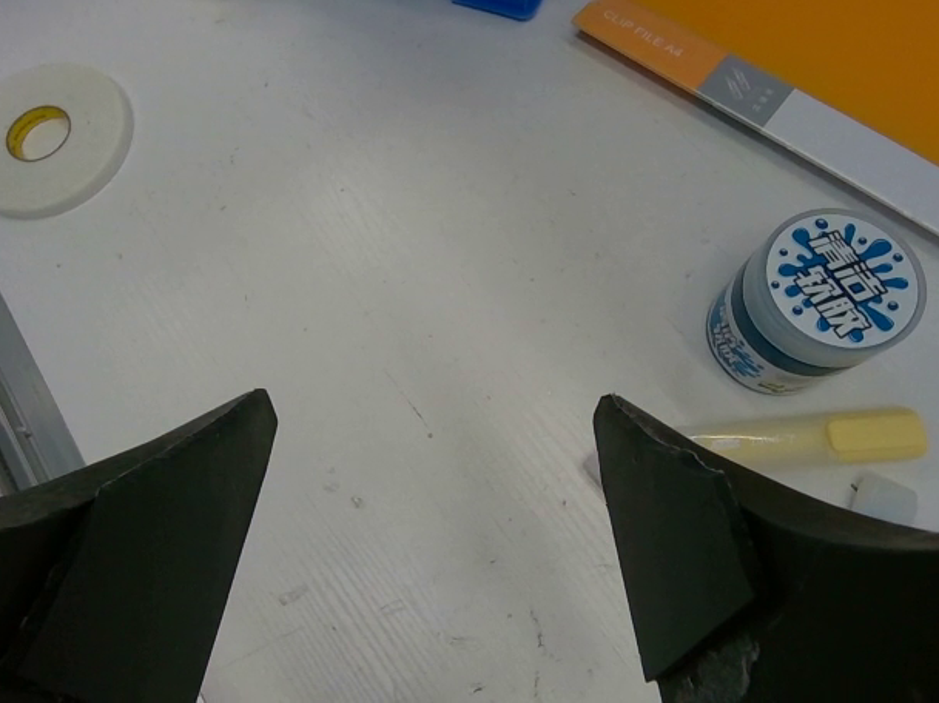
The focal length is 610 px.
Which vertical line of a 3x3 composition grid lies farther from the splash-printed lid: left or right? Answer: left
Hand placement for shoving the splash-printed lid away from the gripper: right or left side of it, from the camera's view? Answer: left
